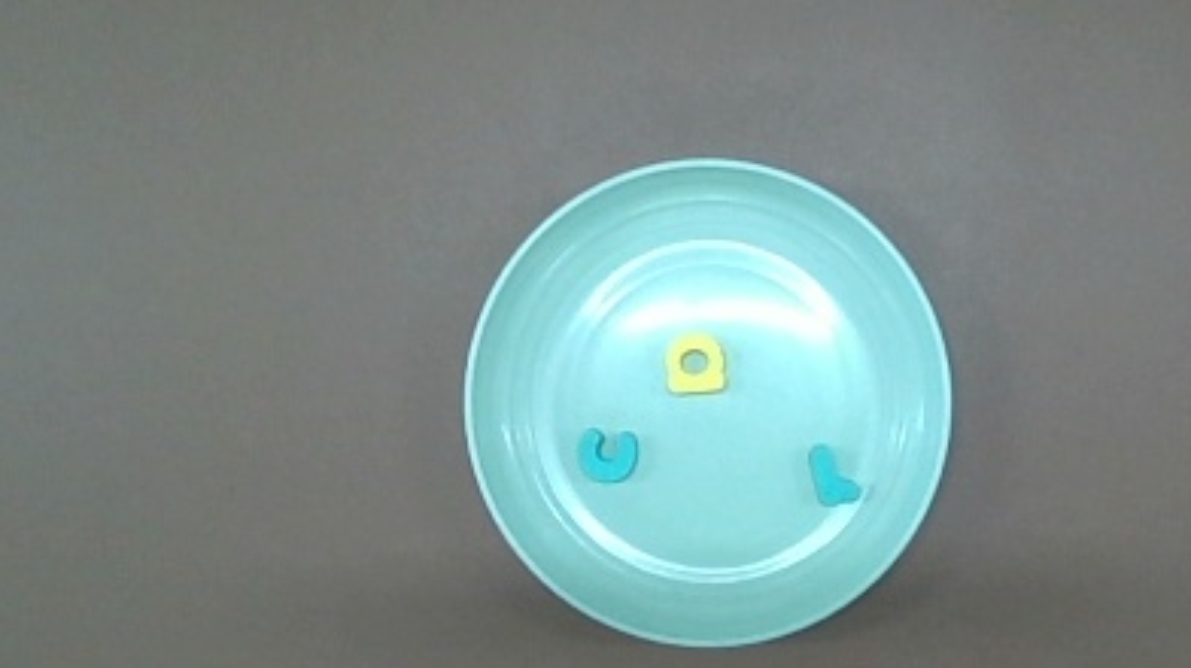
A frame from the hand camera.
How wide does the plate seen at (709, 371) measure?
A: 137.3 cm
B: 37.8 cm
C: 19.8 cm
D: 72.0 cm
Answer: C
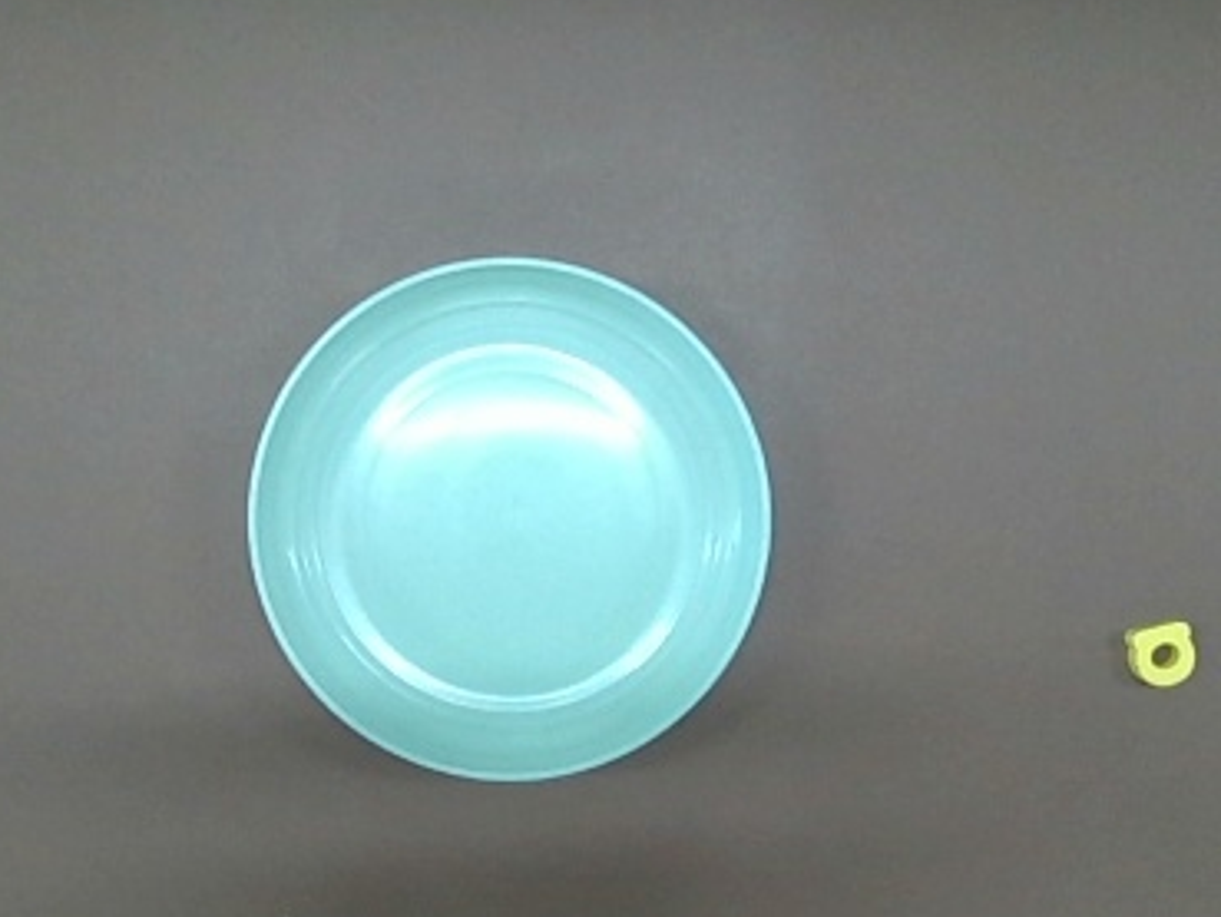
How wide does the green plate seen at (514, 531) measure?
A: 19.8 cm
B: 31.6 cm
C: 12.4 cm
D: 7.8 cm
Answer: A
